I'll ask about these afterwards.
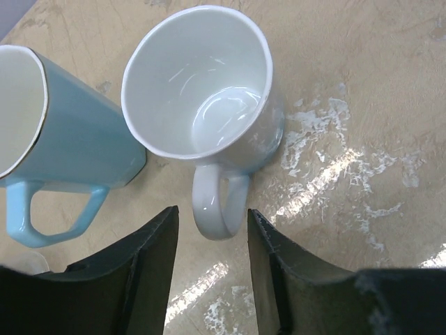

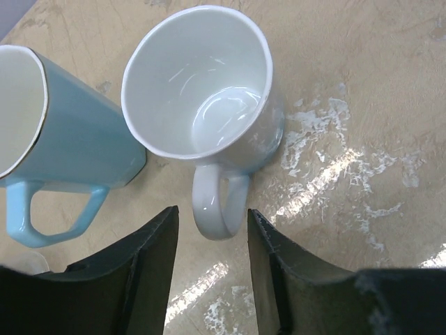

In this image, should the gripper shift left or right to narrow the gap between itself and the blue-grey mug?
left
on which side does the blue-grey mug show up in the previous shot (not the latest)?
left
